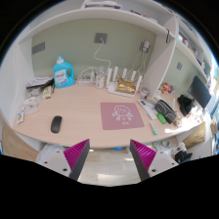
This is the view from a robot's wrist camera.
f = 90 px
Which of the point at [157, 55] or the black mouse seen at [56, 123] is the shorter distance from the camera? the black mouse seen at [56, 123]
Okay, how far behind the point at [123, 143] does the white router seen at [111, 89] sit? 24.6 cm
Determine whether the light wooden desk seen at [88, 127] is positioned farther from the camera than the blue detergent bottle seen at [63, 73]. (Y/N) N
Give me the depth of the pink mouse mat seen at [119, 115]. 52.5 cm
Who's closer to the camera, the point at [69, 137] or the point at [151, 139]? the point at [69, 137]
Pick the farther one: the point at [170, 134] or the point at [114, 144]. the point at [170, 134]
